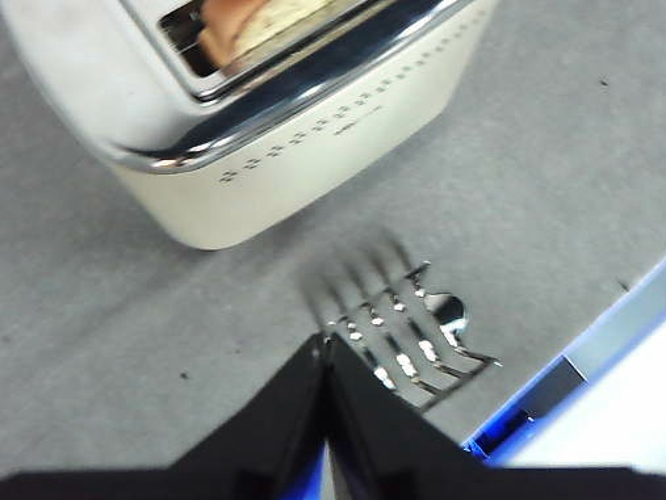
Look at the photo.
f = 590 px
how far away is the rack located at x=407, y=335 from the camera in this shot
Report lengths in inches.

16.8 in

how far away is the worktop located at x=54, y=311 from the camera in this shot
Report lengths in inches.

16.4 in

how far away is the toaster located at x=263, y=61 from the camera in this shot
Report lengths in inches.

10.5 in

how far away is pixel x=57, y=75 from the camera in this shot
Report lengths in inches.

10.3 in

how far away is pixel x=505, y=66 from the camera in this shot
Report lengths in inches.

18.8 in

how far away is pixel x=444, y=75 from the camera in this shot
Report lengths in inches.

14.5 in

